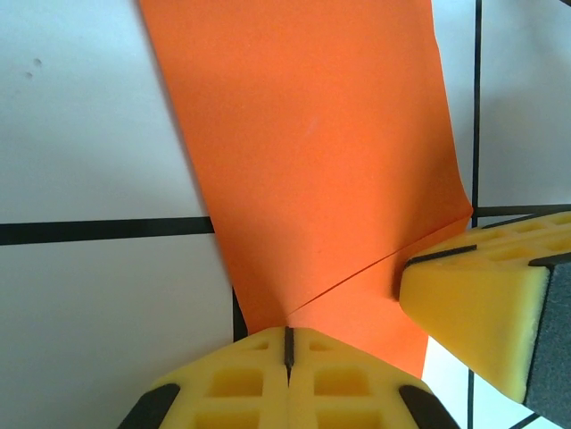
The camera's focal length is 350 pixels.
Of the two, the point at x=43, y=354 and the point at x=264, y=86, the farther is the point at x=264, y=86.
Of the point at x=64, y=299 and the point at x=311, y=212, nearest the camera position is the point at x=64, y=299.
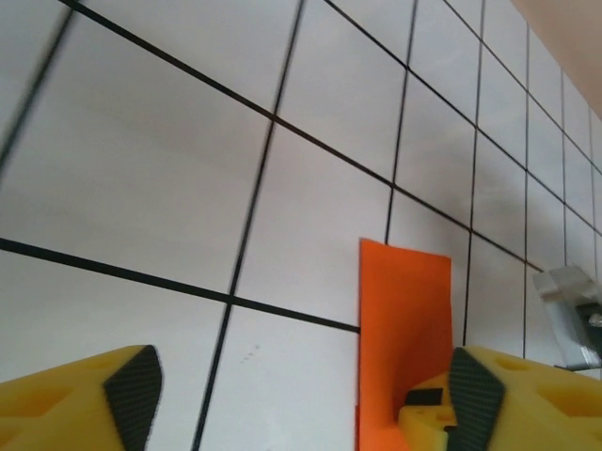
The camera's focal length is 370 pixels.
Of the two, the point at x=388, y=108 and the point at x=34, y=148, the farther is the point at x=388, y=108.
Of the point at x=106, y=32 and the point at x=23, y=403, nearest the camera position is the point at x=23, y=403.
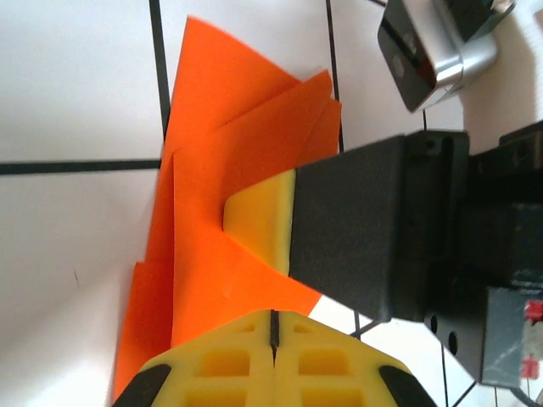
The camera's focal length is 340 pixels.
Of the two, the point at x=521, y=214 and the point at x=43, y=97, the farther is the point at x=43, y=97.
Of the point at x=85, y=92 and the point at x=279, y=292, nearest the camera position is the point at x=85, y=92.
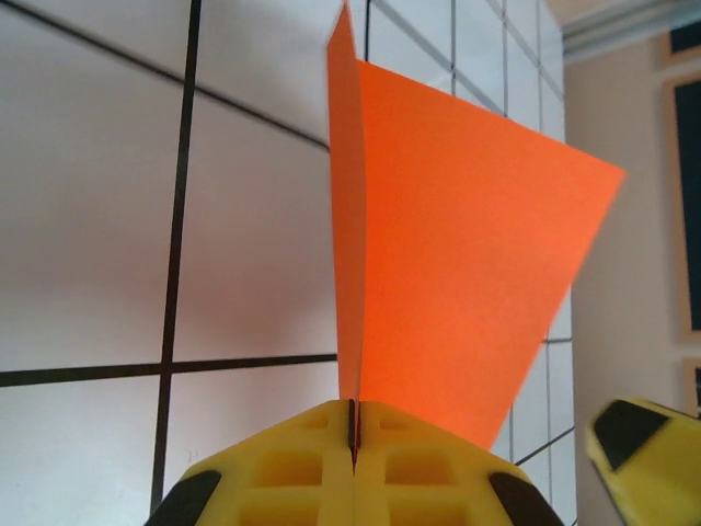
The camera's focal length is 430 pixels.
Of the two, the point at x=362, y=486 and the point at x=629, y=402, the farther is the point at x=629, y=402.
Of the point at x=690, y=353 and the point at x=128, y=206, nearest the camera position is the point at x=128, y=206.
